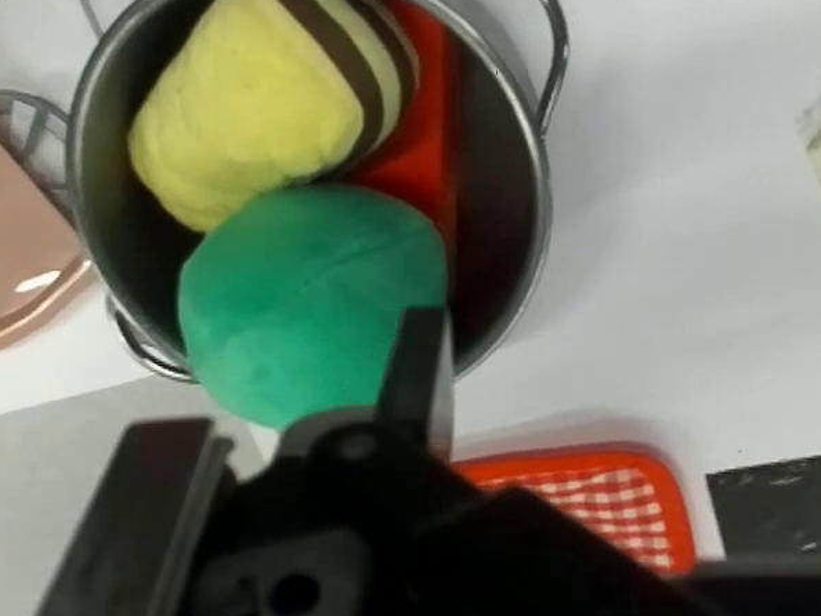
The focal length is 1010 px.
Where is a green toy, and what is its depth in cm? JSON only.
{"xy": [295, 290], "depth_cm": 22.9}
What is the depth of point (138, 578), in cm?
9.2
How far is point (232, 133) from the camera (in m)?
0.237
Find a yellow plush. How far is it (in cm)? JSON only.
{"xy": [241, 112], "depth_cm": 23.4}
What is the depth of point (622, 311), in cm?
31.5
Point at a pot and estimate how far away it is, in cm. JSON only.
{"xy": [505, 214], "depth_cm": 27.3}
